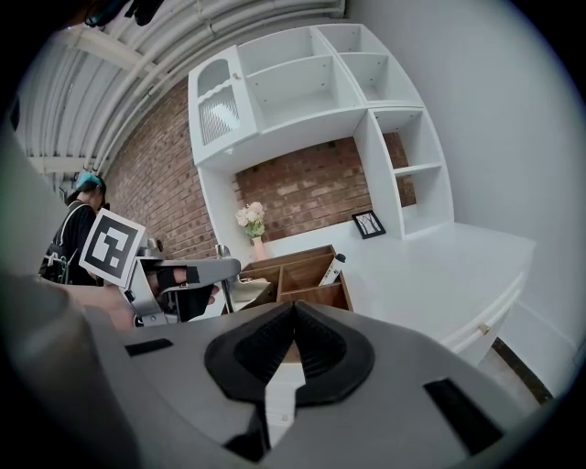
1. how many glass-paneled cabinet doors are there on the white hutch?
one
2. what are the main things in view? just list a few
white desk with shelves, flowers, wooden organizer, picture frame, grippers, a person
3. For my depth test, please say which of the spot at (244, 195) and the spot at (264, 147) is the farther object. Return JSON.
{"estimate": "spot at (244, 195)"}
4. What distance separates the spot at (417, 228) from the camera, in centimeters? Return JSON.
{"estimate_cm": 47.0}
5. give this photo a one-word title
workspace
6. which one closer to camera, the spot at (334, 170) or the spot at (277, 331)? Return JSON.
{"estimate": "spot at (277, 331)"}
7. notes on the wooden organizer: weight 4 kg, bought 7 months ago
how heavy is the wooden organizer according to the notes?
4 kg
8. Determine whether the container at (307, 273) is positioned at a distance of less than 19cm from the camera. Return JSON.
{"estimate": false}
